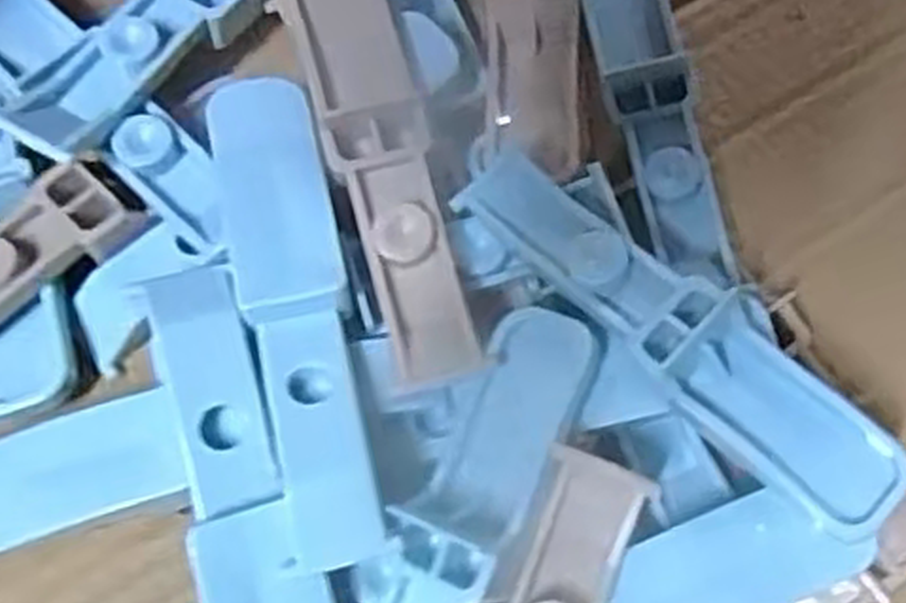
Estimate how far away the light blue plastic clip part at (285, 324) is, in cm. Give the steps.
Opposite edges: (250, 77), (344, 567)
True span ≈ 9.4 cm
Span in pixels = √((344 − 250)² + (567 − 77)²) = 499 px
Focal length ≈ 1050 px
Distance from the camera = focal length × true span ÷ span in pixels = 1050 × 9.4 ÷ 499 = 19.8 cm
